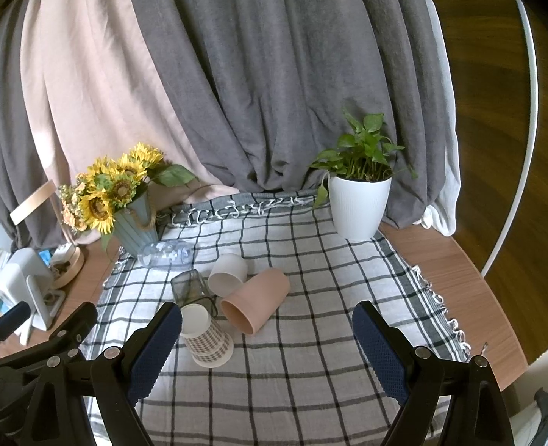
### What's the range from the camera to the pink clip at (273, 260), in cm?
I don't see the pink clip anywhere in the frame.

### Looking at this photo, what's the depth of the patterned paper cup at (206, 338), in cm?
The camera's distance to the patterned paper cup at (206, 338) comes out to 27.4 centimeters.

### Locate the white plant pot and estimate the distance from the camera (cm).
(358, 209), 45.5 centimeters

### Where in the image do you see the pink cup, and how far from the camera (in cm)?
(256, 300), 33.4 centimeters

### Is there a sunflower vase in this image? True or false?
True

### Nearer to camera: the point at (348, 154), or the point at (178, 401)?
In this photo, of the point at (348, 154) and the point at (178, 401), the one closer to the camera is the point at (178, 401).

